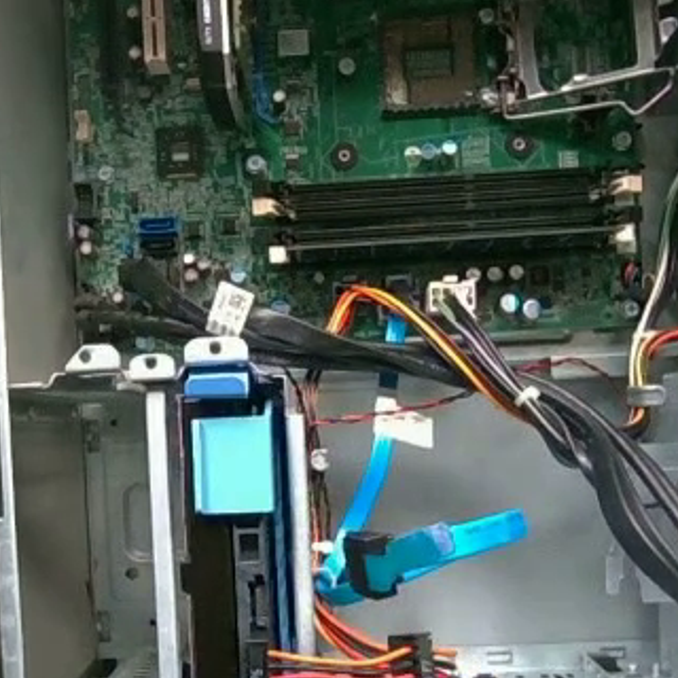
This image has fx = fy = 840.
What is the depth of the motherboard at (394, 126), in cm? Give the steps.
Actual size ≈ 24.1 cm
Edge pixels: (73, 126), (634, 126)
Apparent size = 634 − 73 = 561 px
Distance from the camera = focal length × actual size ÷ apparent size = 840 × 24.1 ÷ 561 = 36.1 cm
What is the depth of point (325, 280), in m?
0.36
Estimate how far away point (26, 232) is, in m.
0.32
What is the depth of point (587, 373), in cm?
36.5
